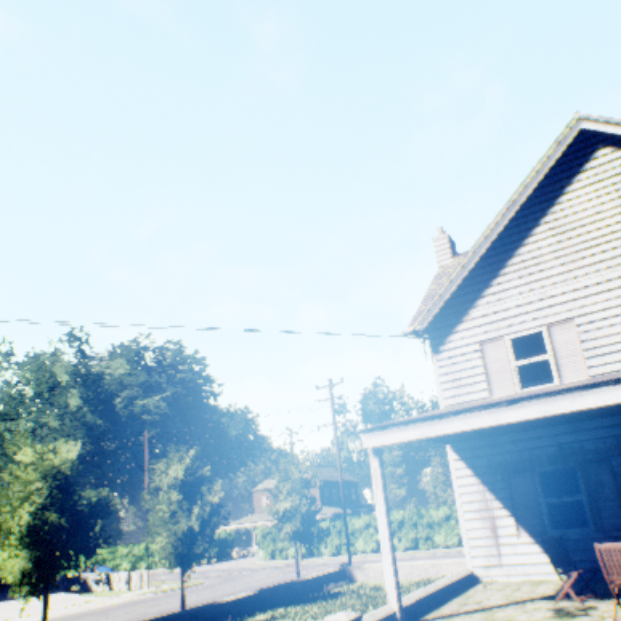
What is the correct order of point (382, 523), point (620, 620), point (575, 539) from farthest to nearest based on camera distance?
point (575, 539)
point (382, 523)
point (620, 620)

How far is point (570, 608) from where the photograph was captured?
8.11m

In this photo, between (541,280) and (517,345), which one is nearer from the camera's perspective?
(541,280)

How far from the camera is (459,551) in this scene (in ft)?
118

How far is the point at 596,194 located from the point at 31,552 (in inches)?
784

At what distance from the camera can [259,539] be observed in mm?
48730

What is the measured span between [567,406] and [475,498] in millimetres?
6044

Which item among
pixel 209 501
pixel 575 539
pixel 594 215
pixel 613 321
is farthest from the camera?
pixel 209 501

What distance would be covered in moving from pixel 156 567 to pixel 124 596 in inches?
1041

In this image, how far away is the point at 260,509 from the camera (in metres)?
64.5

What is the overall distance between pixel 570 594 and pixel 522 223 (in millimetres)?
9427

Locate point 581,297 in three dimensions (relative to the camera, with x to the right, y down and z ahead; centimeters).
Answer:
(687, -26, 1283)

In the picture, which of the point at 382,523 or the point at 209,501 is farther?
the point at 209,501

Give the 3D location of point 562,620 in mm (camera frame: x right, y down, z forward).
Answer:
(3974, 4891, 7444)

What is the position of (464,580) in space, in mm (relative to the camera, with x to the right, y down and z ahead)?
(3725, 6531, 11594)

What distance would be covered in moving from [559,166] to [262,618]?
18.5m

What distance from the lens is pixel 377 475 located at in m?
9.30

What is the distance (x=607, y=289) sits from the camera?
12559mm

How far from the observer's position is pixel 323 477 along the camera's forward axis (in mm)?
62844

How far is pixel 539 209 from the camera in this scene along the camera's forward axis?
14103 mm

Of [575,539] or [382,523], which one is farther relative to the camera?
[575,539]

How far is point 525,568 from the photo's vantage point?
1163cm

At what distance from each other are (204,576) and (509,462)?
114ft
